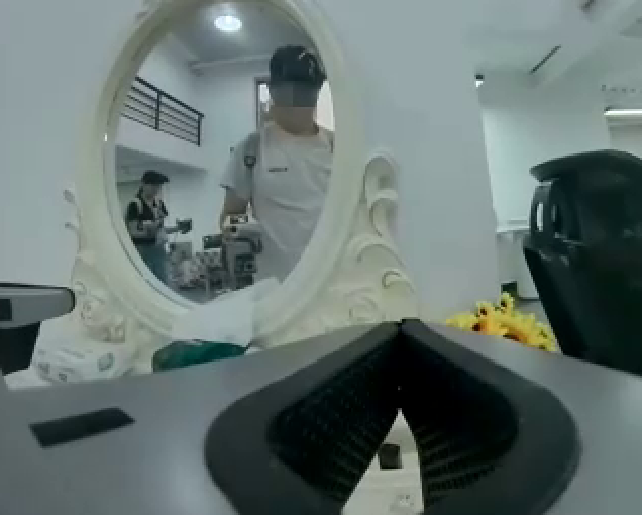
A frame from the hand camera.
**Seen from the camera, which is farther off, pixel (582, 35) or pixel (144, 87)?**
pixel (582, 35)

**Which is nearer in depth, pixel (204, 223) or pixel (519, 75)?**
pixel (204, 223)

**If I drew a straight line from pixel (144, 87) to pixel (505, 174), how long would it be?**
about 320.0cm

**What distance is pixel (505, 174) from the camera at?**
about 271.7cm

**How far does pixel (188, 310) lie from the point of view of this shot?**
about 53.4cm

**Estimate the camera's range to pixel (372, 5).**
about 41.1cm

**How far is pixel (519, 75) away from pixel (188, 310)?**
about 372.7cm

